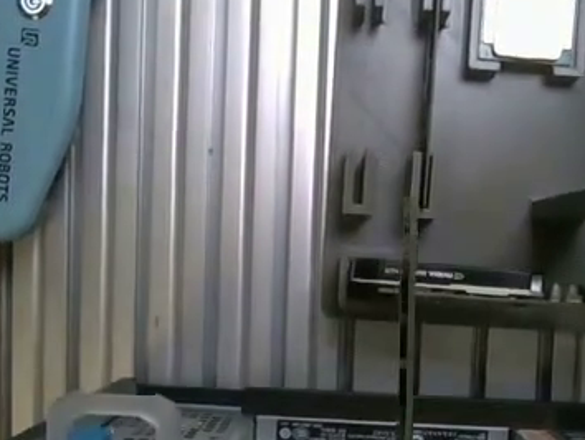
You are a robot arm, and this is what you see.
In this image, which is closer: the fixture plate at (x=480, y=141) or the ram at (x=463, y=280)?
the ram
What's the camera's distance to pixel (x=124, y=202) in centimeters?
about 38.6 centimetres
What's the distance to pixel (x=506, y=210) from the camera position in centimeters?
about 36.6 centimetres
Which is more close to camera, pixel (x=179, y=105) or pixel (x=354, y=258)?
pixel (x=354, y=258)
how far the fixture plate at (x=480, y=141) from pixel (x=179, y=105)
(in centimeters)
about 17.4 centimetres
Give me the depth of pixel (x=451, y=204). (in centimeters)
about 36.8 centimetres
